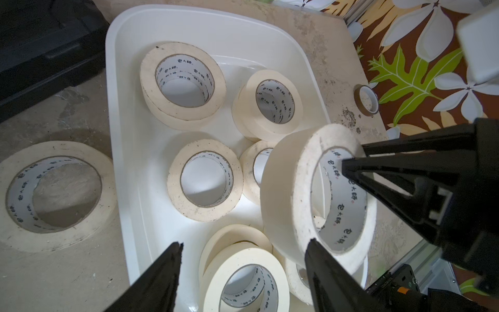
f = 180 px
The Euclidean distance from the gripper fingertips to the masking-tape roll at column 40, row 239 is 9in.
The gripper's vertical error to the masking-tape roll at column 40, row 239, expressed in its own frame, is 3in down.
